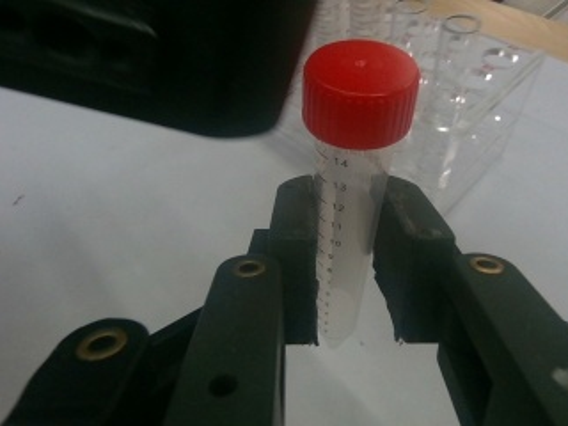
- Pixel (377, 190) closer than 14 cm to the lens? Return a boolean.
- true
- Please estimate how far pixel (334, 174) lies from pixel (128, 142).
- Straight line: 25 cm.
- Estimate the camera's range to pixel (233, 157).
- It's 27 cm away.
